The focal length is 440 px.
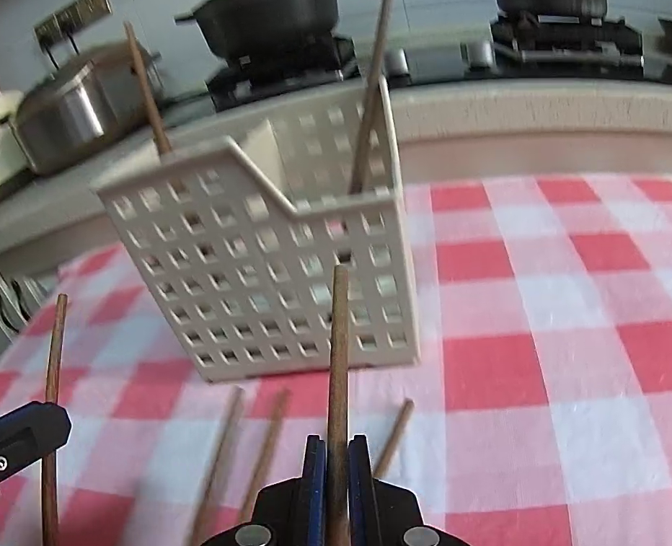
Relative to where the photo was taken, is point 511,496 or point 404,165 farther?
point 404,165

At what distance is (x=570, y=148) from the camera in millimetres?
410

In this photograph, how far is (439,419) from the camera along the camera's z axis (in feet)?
0.70

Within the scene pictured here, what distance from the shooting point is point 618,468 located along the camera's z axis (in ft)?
0.53

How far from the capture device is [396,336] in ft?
0.80

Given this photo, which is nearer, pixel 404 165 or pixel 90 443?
pixel 90 443

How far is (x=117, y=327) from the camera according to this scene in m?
0.37

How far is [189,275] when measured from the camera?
0.23m

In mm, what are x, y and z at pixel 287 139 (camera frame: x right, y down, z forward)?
(-29, -81, 261)

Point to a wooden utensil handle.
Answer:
(336, 371)

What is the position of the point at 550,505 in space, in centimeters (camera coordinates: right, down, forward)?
(9.5, 9.8, 15.8)

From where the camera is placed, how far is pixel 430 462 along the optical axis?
194mm

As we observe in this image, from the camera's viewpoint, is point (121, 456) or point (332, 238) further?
point (121, 456)

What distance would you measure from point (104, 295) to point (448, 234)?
1.171ft

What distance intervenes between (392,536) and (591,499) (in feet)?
0.45

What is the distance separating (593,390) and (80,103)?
85.4 centimetres

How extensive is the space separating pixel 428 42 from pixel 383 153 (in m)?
0.76

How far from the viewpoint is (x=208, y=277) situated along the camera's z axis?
0.746ft
